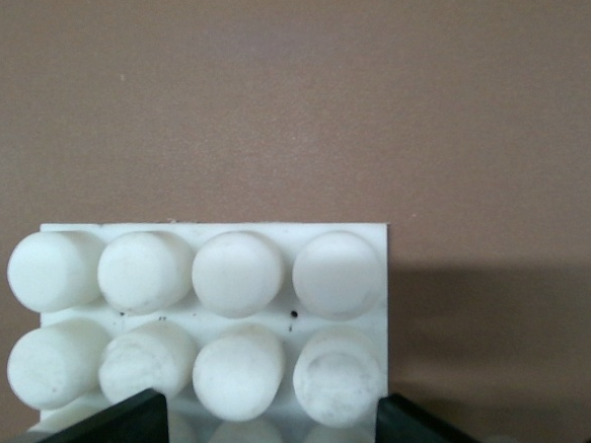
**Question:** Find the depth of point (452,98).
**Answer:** 0.14 m

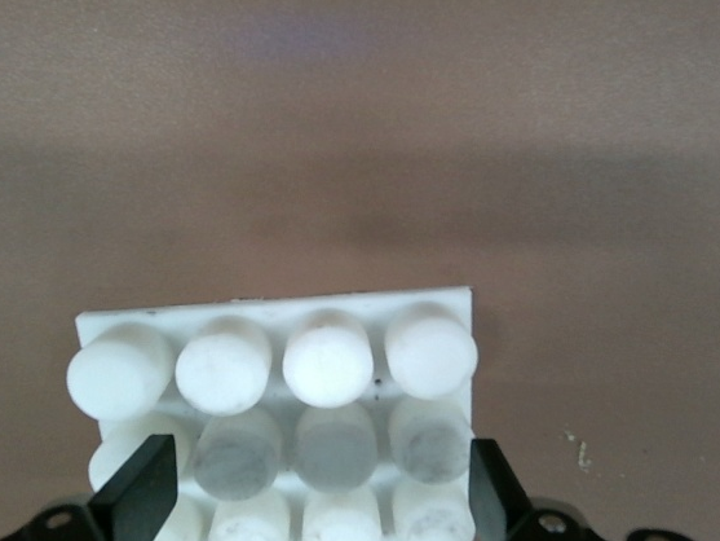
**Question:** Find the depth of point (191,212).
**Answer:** 0.16 m

